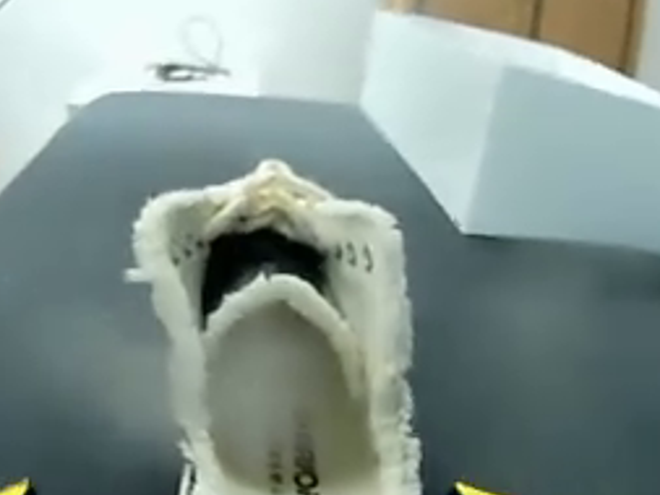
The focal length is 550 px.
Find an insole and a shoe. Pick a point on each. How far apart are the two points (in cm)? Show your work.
Insole: pixel (301, 491), depth ≈ 18.6 cm
Shoe: pixel (288, 337), depth ≈ 19.9 cm
Offset in the image plane ≈ 5.4 cm
Depth offset = 19.9 − 18.6 = 1.3 cm
Total distance = √(offset in the image plane² + depth offset²) = √(5.4² + 1.3²) = 5.6 cm
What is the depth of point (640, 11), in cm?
116.6
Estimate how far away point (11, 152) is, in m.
1.593
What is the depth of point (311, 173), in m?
0.496
